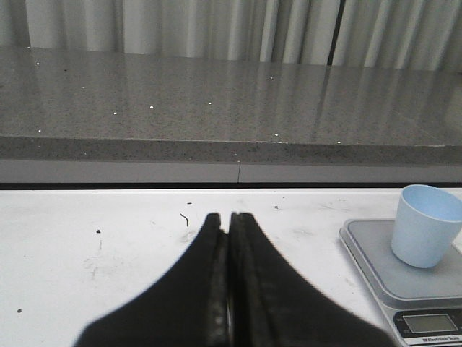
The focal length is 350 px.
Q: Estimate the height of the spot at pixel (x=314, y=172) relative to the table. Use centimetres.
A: It's 3.4 centimetres up.
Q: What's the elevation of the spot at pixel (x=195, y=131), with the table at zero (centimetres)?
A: It's 9.5 centimetres up.
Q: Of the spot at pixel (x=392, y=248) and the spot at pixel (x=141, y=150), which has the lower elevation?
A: It's the spot at pixel (x=392, y=248).
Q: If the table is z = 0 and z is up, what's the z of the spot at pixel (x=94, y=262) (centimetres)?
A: Its height is 0.0 centimetres.
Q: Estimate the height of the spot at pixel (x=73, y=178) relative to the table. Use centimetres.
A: Its height is 1.9 centimetres.
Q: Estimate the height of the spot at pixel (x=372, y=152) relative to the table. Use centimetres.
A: Its height is 7.9 centimetres.
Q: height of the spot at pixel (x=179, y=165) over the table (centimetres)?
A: It's 4.7 centimetres up.
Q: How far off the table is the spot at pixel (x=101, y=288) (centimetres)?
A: It's 0.0 centimetres up.
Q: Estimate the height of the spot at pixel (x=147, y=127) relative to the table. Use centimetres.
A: It's 9.6 centimetres up.
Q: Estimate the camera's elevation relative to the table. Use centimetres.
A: It's 34.3 centimetres up.
